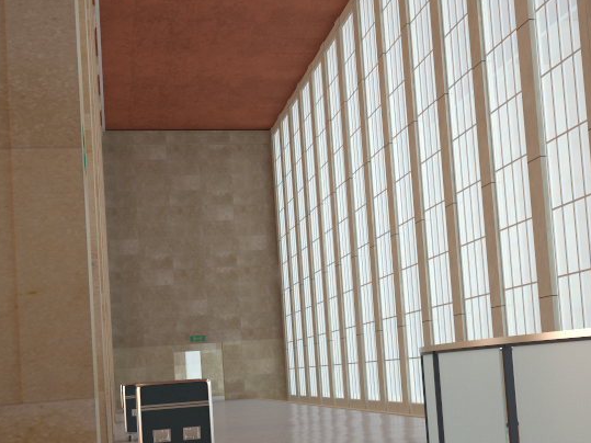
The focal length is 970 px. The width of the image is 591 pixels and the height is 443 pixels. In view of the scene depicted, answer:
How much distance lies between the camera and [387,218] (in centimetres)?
3817

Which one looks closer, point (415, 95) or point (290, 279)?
point (415, 95)

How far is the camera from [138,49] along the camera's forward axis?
158ft

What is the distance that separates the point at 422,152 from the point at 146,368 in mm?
32550

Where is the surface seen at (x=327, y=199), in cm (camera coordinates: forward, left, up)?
(4887, -161, 111)

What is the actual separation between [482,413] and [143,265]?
170 ft

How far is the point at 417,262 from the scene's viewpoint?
114ft

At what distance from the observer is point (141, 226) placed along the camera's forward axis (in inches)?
2453

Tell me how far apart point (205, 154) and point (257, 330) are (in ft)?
38.7

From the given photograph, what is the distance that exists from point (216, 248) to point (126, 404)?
122ft

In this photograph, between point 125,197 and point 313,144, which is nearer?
point 313,144

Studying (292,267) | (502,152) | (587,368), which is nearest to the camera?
(587,368)

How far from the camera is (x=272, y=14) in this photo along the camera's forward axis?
44215 mm

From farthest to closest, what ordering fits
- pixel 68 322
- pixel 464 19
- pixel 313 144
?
pixel 313 144, pixel 464 19, pixel 68 322

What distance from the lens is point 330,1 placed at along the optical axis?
42.9m

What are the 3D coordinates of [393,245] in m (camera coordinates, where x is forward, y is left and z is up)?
(37.11, -3.74, -0.90)

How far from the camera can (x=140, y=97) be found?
5594 centimetres

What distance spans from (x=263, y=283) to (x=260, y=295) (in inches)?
32.1

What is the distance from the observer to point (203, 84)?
5419cm

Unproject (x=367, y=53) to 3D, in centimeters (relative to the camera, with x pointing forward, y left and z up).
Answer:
(4046, -301, 690)

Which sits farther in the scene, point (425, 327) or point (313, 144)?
point (313, 144)

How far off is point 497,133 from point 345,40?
18.3m

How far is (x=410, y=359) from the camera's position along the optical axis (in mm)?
35757
